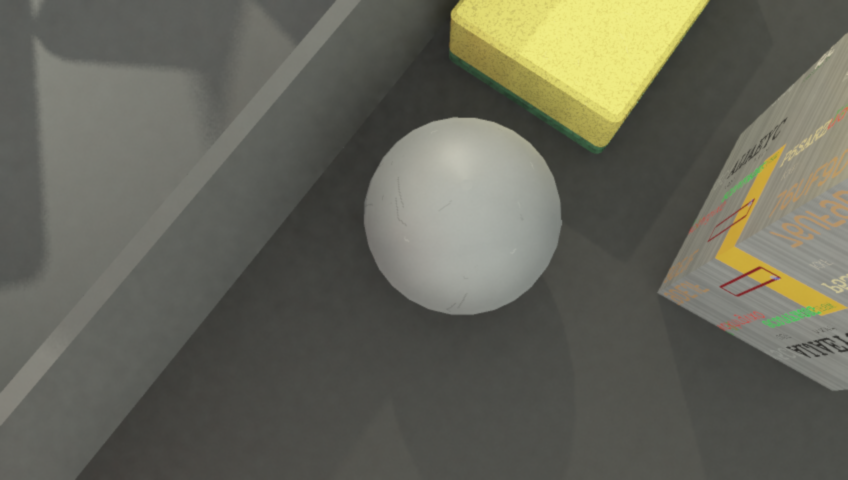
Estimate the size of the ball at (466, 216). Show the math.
Real span ≈ 6.3 cm
Edges: (364, 216), (560, 216)
Span in pixels = 560 - 364 = 196 px
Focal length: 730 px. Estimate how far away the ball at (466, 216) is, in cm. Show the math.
Depth = focal length * real span / span in pixels = 730 * 6.3 / 196 = 23.5 cm
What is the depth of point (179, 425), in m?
0.267
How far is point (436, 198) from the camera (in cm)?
21.9
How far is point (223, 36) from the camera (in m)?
0.303
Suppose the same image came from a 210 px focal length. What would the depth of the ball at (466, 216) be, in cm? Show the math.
Depth = focal length * real span / span in pixels = 210 * 6.3 / 196 = 6.8 cm
